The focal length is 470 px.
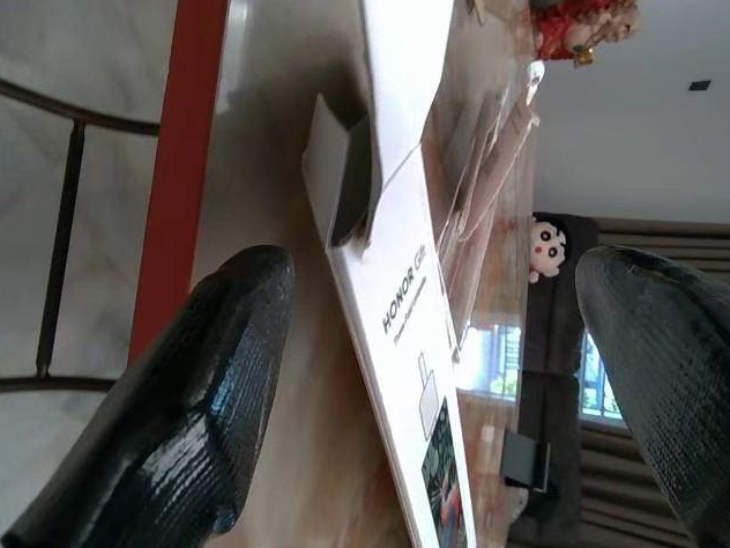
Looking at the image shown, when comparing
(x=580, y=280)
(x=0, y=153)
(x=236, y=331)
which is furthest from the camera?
(x=0, y=153)

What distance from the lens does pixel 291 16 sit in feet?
0.42

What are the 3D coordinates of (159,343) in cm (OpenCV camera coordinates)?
(-2.8, 1.0, 6.4)

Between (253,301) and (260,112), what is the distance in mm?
67

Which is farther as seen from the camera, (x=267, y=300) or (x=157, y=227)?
(x=157, y=227)

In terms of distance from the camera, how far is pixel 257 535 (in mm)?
132

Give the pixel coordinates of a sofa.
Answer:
[545, 333]

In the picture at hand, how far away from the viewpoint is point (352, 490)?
194 mm

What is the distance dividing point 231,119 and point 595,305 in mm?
93

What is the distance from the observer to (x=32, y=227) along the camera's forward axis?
797 mm

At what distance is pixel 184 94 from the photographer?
11.1 centimetres

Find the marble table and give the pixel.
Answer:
[267, 170]

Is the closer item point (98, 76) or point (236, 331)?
point (236, 331)

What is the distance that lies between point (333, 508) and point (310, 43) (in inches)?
6.40

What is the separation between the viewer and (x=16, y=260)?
785mm

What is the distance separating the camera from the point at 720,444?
0.207ft

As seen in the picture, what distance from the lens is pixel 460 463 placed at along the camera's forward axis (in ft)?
0.77

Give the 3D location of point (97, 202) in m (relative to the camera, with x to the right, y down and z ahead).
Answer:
(-0.490, -0.130, 0.846)

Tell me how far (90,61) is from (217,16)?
3.010 feet

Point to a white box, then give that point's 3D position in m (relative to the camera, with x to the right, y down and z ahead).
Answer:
[407,298], at (0.013, 0.008, 0.144)
